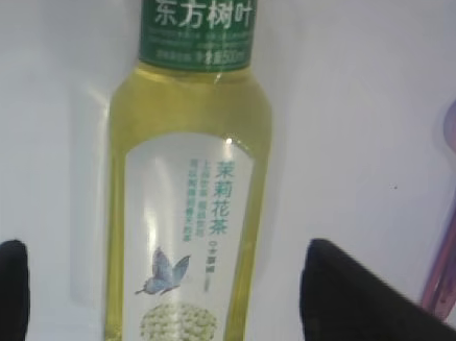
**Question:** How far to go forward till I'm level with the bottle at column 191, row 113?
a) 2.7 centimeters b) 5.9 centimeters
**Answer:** b

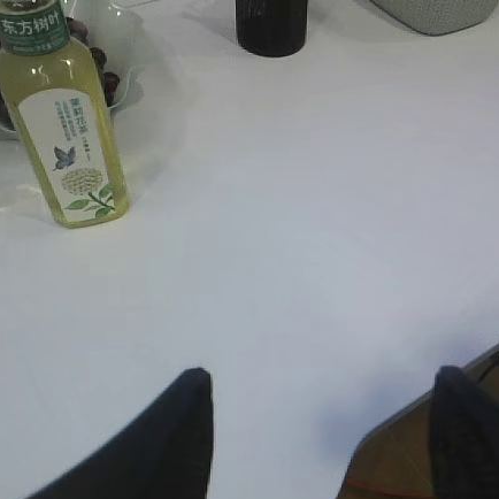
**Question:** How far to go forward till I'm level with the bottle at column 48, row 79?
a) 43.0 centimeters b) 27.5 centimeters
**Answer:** b

